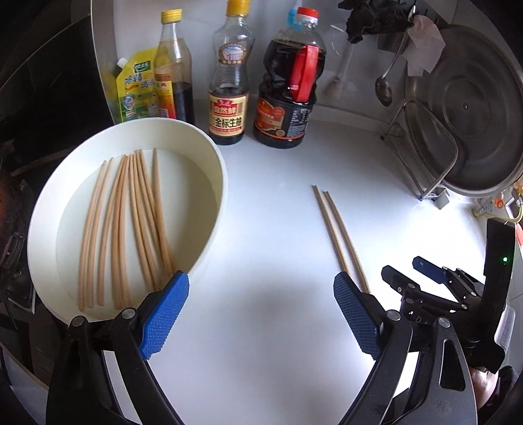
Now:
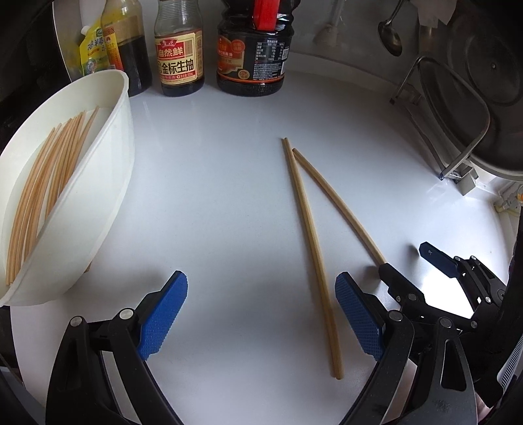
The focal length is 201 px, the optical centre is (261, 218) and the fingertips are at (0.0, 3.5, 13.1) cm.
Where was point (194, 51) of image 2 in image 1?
[243, 111]
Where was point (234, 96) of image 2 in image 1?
[269, 147]
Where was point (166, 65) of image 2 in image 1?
[220, 120]
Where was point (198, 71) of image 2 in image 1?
[243, 126]
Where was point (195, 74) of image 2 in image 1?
[241, 129]
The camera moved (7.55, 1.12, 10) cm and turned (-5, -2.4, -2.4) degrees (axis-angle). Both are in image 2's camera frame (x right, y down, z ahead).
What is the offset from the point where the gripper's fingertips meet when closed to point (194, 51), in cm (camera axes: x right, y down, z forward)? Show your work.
Same point in image 1: (243, 111)
Lens distortion: too large to triangulate
Depth by eye ≈ 17.9 cm
Right of the camera ≈ -8.6 cm
Down from the camera ≈ -21.2 cm
Offset = (right, down, depth) - fingertips = (-8.6, -21.2, 17.9) - (0.0, 3.5, 13.1) = (-8.6, -24.7, 4.8) cm
If I closed now, would that point be between the fingertips? no
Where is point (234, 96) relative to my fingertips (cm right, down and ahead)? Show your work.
Same point in image 1: (269, 147)
Lens distortion: too large to triangulate
Depth by eye ≈ 24.3 cm
Right of the camera ≈ -3.8 cm
Down from the camera ≈ -17.1 cm
Offset = (right, down, depth) - fingertips = (-3.8, -17.1, 24.3) - (0.0, 3.5, 13.1) = (-3.8, -20.6, 11.2) cm
If I closed now, would that point be between the fingertips? no
